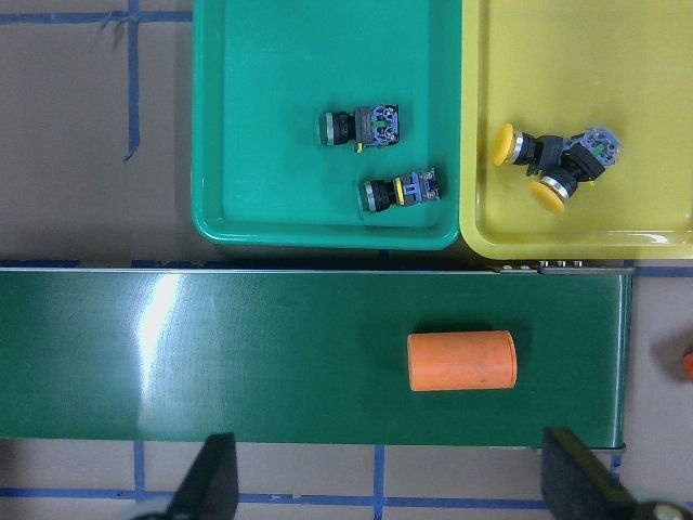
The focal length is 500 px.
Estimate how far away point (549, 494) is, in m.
0.140
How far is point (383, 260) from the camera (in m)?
0.492
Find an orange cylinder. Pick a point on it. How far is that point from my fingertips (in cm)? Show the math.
Where the fingertips would meet: pixel (385, 441), depth ~ 16.0 cm
Orange cylinder: pixel (446, 360), depth ~ 40.2 cm
Forward = object depth - fingertip depth = 40.2 - 16.0 = 24.2 cm
Right of the fingertips ~ 6.6 cm
Down from the fingertips ~ 2.2 cm
Distance = sqrt(forward**2 + right**2 + down**2) = sqrt(24.2**2 + 6.6**2 + 2.2**2) = 25.2 cm
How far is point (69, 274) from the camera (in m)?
0.428
